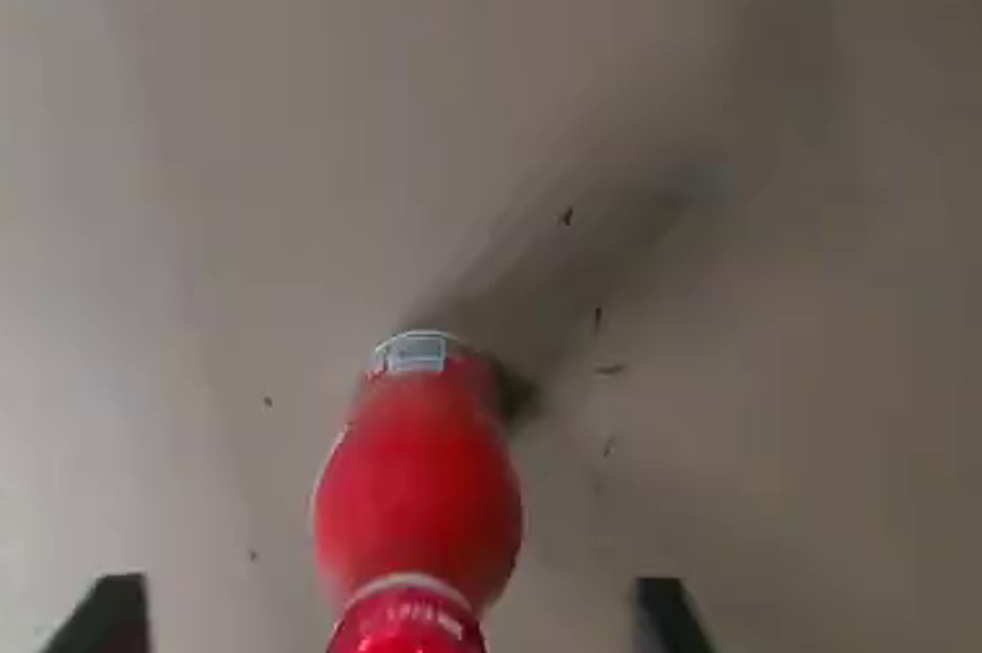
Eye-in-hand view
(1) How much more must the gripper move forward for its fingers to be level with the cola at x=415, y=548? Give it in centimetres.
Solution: 4.7 centimetres more.
